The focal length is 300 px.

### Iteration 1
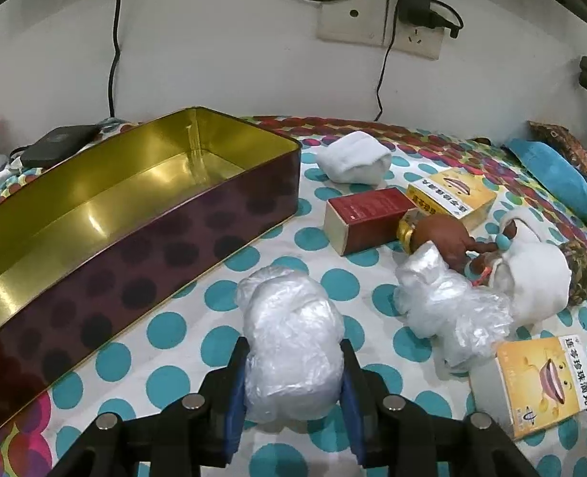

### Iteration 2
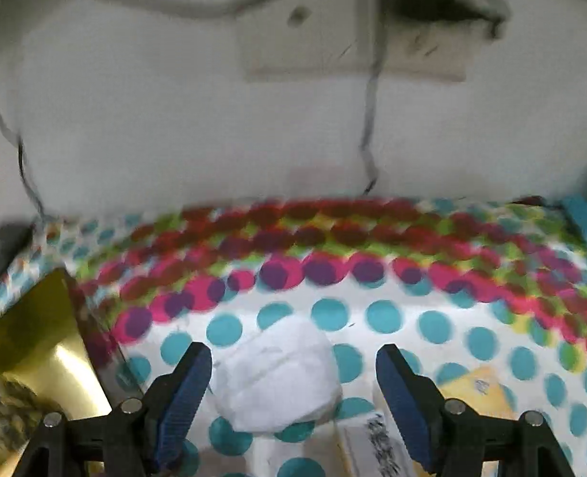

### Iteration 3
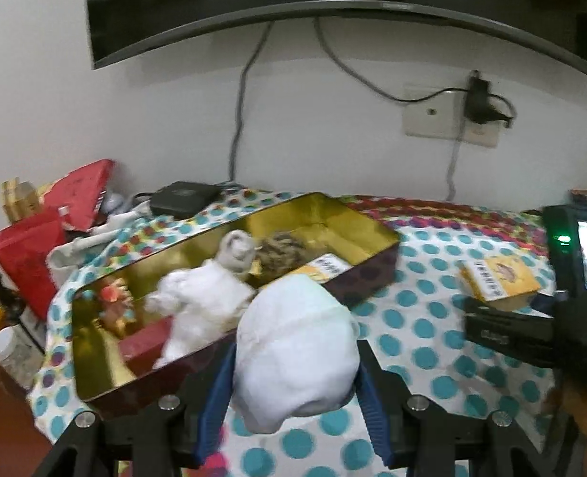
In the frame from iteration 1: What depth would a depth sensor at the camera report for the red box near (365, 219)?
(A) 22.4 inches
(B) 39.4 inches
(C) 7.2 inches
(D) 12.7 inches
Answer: C
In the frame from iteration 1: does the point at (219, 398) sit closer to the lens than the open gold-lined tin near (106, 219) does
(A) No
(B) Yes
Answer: B
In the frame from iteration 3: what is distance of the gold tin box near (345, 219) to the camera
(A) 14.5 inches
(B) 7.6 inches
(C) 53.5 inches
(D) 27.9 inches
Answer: A
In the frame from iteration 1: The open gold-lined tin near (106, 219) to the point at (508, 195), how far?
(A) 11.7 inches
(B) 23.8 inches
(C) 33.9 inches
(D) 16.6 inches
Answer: D
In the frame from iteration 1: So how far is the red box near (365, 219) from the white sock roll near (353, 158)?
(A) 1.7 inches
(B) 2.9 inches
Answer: B
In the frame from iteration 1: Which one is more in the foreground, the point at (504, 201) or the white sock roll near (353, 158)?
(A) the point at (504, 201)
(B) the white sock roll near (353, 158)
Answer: B
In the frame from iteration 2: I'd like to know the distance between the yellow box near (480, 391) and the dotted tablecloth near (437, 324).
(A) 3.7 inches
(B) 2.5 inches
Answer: B
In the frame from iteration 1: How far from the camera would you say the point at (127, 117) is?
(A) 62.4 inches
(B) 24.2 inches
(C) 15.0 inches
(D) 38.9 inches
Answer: C
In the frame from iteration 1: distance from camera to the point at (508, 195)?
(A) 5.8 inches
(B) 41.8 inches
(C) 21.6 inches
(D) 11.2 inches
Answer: D
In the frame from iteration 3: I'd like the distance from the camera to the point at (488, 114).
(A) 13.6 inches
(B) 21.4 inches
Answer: A
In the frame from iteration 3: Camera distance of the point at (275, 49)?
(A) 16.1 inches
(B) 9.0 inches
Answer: A
